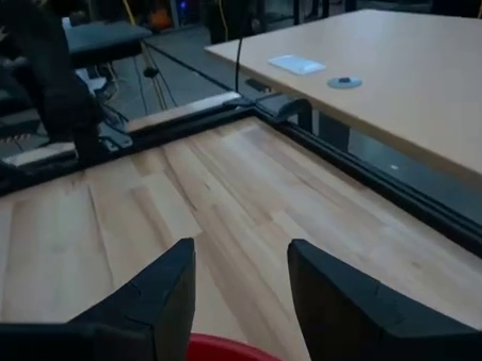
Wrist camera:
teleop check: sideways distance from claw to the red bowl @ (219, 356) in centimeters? 0.4 left
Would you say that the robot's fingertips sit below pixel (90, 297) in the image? no
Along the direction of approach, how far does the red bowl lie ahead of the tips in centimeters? 7.6
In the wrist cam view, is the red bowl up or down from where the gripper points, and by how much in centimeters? 12.1 down
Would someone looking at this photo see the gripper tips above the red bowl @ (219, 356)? yes
